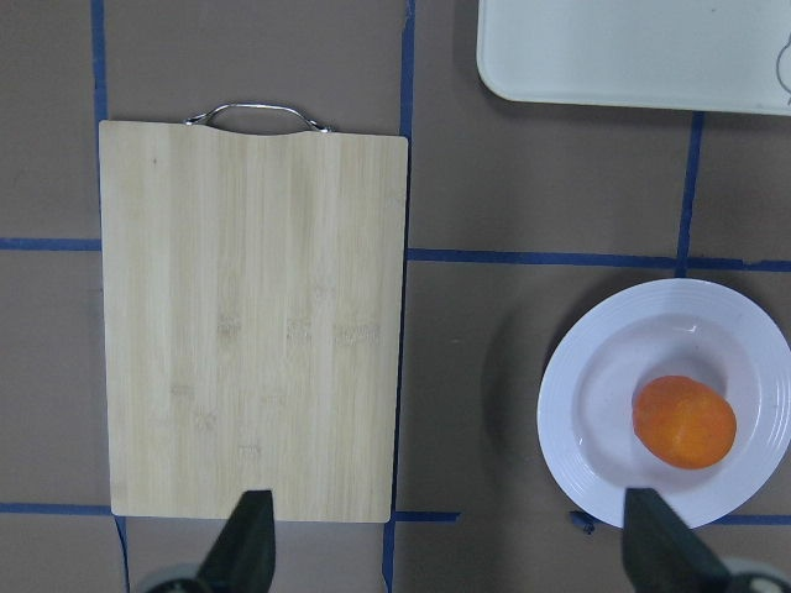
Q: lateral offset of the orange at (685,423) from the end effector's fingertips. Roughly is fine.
0.20 meters right
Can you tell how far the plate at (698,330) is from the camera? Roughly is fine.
0.48 meters
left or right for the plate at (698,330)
right
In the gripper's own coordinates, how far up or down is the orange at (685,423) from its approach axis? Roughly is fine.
0.07 meters down
